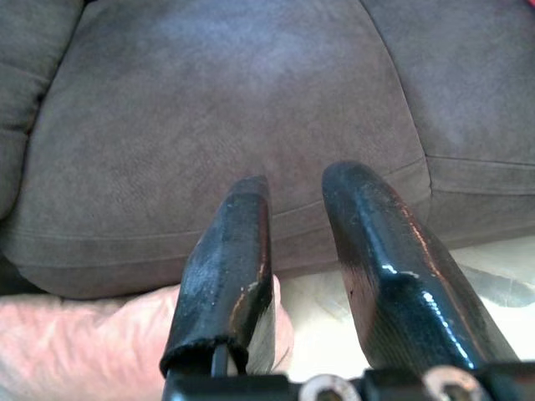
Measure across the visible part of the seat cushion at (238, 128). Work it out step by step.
Actual span ≈ 45.4 cm
Endpoints: (27, 158), (406, 106)
Span in the image = sqrt((406 - 27)^2 + (158 - 106)^2) = 383 px
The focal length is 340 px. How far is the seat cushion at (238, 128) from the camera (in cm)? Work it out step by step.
Distance = focal length * actual span / span in the image = 340 * 45.4 / 383 = 40.3 cm
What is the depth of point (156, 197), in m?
0.374
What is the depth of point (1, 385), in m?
0.431
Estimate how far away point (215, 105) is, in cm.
39.9
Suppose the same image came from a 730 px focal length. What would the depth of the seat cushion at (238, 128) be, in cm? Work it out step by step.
Distance = focal length * actual span / span in the image = 730 * 45.4 / 383 = 86.5 cm
